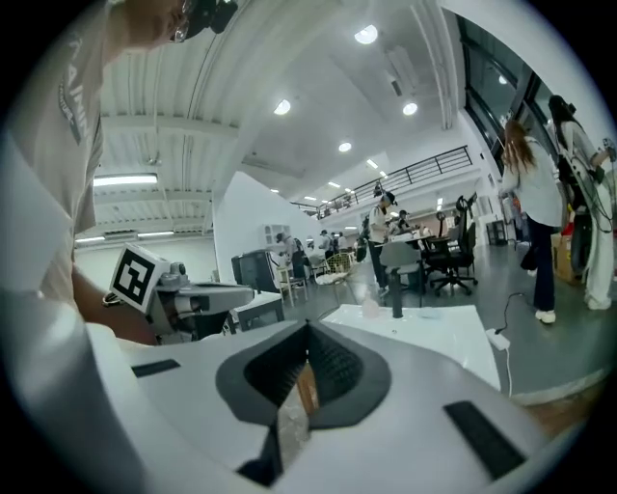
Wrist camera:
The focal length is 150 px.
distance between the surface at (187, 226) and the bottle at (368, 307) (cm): 541
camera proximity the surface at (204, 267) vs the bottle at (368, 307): bottle at (368, 307)
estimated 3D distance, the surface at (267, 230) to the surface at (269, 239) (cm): 28
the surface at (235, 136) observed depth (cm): 148
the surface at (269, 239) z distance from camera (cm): 398
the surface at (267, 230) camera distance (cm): 399
